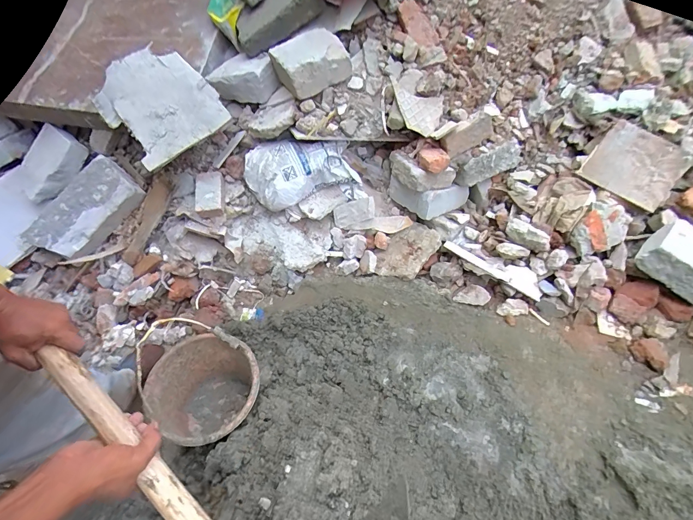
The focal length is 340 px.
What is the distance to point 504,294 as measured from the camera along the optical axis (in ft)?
3.389

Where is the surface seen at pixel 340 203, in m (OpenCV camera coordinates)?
(-0.022, -0.197, 1.193)

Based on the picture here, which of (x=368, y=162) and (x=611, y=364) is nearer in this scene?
(x=611, y=364)

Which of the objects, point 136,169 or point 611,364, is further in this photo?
point 136,169

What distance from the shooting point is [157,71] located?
3.470 ft

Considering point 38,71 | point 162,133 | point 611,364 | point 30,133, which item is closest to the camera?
point 611,364

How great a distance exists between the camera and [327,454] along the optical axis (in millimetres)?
637

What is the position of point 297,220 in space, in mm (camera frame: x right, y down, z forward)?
(-169, -135, 1167)

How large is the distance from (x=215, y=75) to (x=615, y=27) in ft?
3.800

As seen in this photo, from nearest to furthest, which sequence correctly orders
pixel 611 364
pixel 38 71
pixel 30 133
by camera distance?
pixel 611 364, pixel 38 71, pixel 30 133

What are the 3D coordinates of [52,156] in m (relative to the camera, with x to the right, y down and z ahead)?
(-0.986, -0.346, 1.143)

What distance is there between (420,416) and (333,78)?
39.06 inches

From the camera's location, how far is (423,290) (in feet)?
3.577

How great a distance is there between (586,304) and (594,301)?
2.1cm

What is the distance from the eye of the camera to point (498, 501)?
2.547 ft

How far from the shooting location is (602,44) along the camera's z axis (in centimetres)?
89.8

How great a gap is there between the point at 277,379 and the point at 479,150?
0.909 metres

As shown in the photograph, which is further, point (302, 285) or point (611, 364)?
point (302, 285)

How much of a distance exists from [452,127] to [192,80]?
2.595ft

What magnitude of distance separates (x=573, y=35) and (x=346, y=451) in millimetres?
1265

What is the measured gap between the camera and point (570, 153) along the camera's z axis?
1035mm

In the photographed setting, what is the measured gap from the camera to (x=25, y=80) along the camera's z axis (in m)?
1.099

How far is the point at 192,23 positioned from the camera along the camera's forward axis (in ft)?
3.674
